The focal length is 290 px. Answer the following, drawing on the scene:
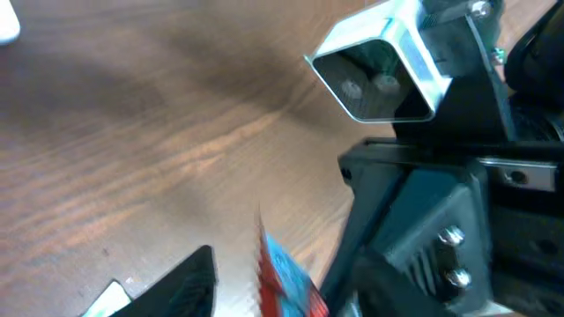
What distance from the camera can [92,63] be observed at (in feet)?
0.998

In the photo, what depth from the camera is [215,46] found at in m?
0.391

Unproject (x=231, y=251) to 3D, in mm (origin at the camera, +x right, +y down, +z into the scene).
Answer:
(-62, 109, 335)

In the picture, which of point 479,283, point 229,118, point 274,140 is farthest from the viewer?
point 274,140

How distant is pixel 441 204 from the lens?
104 mm

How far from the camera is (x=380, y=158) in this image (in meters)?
0.136

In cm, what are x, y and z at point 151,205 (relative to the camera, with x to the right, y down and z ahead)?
(-14.1, 4.9, 30.2)

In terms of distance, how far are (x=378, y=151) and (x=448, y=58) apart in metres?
0.055

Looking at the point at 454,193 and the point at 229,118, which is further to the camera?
the point at 229,118

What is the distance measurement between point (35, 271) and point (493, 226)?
332 mm

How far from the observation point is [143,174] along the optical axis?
30.5 centimetres

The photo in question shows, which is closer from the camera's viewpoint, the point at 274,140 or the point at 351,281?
the point at 351,281

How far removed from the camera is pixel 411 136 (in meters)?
0.140

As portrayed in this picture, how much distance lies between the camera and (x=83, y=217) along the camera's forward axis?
268 mm

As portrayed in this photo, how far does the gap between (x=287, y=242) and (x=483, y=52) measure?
32.3cm

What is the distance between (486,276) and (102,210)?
0.306 m

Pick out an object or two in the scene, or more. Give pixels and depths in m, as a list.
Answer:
- packet (286, 273): 0.093 m

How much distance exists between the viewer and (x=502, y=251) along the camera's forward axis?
0.397ft
